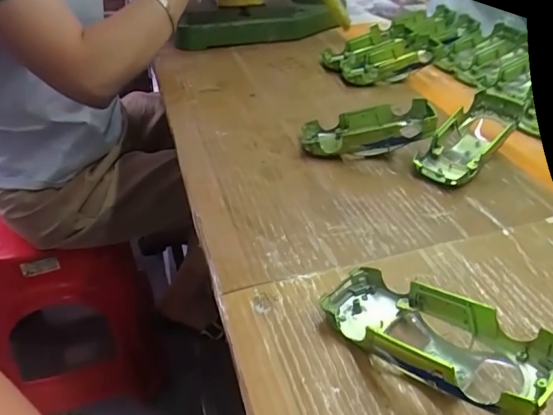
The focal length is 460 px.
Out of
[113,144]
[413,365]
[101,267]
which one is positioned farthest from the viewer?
[101,267]

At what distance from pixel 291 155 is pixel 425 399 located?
27.0 centimetres

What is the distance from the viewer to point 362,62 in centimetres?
63.1

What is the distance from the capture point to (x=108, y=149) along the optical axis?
29.94 inches

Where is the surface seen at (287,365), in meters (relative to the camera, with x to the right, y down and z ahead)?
(0.007, 0.094, 0.271)

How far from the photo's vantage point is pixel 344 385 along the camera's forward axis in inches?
10.30

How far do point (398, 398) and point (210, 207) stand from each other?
0.214 metres

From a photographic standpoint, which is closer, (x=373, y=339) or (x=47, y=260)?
(x=373, y=339)

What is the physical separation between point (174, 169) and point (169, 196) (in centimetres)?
7.9

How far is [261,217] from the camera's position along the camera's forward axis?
1.237ft

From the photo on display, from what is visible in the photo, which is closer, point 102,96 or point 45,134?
point 102,96

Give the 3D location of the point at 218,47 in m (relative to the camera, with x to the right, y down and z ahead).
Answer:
(-0.091, -0.248, 0.708)

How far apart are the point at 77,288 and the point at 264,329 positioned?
26.62 inches

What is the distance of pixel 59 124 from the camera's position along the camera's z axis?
700mm

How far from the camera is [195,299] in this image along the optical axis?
36.59 inches

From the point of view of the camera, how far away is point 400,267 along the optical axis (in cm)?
33.9

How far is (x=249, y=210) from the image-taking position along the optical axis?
0.387 m

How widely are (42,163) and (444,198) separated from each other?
0.607m

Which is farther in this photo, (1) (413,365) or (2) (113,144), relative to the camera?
(2) (113,144)

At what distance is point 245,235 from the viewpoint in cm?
36.0

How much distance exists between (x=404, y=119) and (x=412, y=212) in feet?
0.431

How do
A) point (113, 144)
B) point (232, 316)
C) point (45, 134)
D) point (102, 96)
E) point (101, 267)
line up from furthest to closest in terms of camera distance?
point (101, 267), point (113, 144), point (45, 134), point (102, 96), point (232, 316)

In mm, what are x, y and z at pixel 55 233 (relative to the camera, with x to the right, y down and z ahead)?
(-367, 44, 756)
